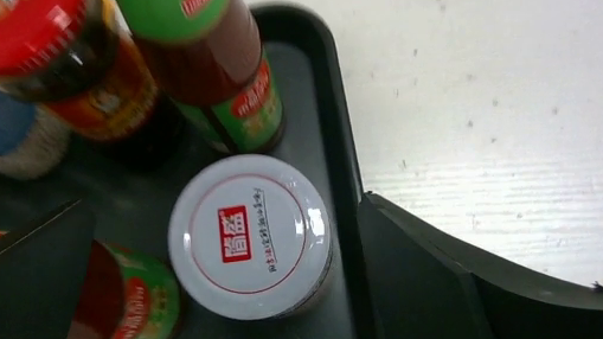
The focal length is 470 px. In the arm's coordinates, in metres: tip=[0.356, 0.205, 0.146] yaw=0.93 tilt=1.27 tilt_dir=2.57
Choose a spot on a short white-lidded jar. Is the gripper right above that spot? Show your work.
Short white-lidded jar: at (250, 236)
Where the gripper would land: (244, 227)
Gap right in the image ≈ 0.002 m
Gap up in the image ≈ -0.004 m
Image right, in the arm's axes = (cos(yaw), sin(yaw)) = (cos(0.93), sin(0.93)) = (0.598, 0.802)
Image up, in the arm's axes = (-sin(yaw), cos(yaw)) = (-0.802, 0.598)
Move = gap right × image right + gap up × image up = 0.002 × (0.598, 0.802) + (-0.004) × (-0.802, 0.598) = (0.004, -0.001) m
Goal = tip + move = (0.356, 0.205) + (0.004, -0.001) = (0.360, 0.204) m
Distance to move = √(0.004² + (-0.001)²) = 0.004 m
Lined up (within 0.02 m)? 0.004 < 0.02, so yes
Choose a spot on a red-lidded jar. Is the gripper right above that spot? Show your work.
Red-lidded jar: at (38, 25)
Where the gripper would land: (244, 227)
Gap right in the image ≈ -0.069 m
Gap up in the image ≈ 0.073 m
Image right, in the arm's axes = (cos(yaw), sin(yaw)) = (cos(0.93), sin(0.93)) = (0.598, 0.802)
Image up, in the arm's axes = (-sin(yaw), cos(yaw)) = (-0.802, 0.598)
Move = gap right × image right + gap up × image up = -0.069 × (0.598, 0.802) + 0.073 × (-0.802, 0.598) = (-0.100, -0.012) m
Goal = tip + move = (0.356, 0.205) + (-0.100, -0.012) = (0.256, 0.193) m
Distance to move = √((-0.100)² + (-0.012)²) = 0.101 m
Lined up (within 0.02 m)? 0.101 ≥ 0.02, so no
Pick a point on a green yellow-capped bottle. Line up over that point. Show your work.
Green yellow-capped bottle: at (191, 37)
Where the gripper would land: (244, 227)
Gap right in the image ≈ -0.010 m
Gap up in the image ≈ 0.062 m
Image right, in the arm's axes = (cos(yaw), sin(yaw)) = (cos(0.93), sin(0.93)) = (0.598, 0.802)
Image up, in the arm's axes = (-sin(yaw), cos(yaw)) = (-0.802, 0.598)
Move = gap right × image right + gap up × image up = -0.010 × (0.598, 0.802) + 0.062 × (-0.802, 0.598) = (-0.056, 0.029) m
Goal = tip + move = (0.356, 0.205) + (-0.056, 0.029) = (0.300, 0.234) m
Distance to move = √((-0.056)² + 0.029²) = 0.063 m
Already lined up (within 0.02 m)? 0.063 ≥ 0.02, so no
